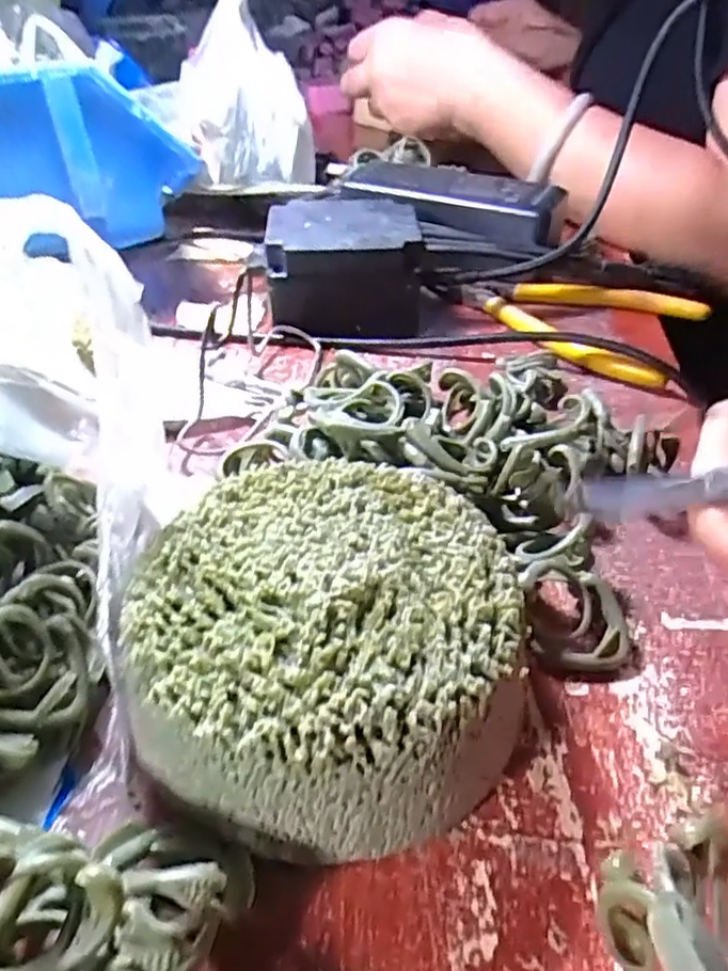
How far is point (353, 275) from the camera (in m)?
0.35
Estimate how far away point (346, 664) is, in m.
0.17
